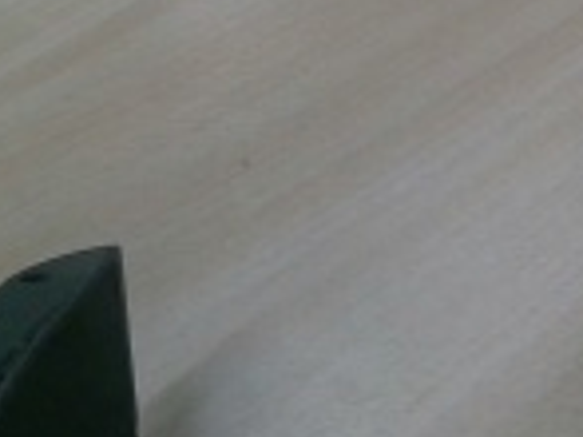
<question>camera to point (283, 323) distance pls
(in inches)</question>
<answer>I'd estimate 4.8 inches.</answer>
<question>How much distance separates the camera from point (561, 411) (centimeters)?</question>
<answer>Around 11.1 centimeters.</answer>
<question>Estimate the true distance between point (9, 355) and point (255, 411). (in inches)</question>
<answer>I'd say 1.9 inches.</answer>
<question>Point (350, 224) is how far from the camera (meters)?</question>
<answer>About 0.129 meters.</answer>
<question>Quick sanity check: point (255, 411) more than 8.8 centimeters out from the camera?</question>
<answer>yes</answer>
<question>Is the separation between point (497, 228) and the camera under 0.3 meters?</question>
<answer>yes</answer>
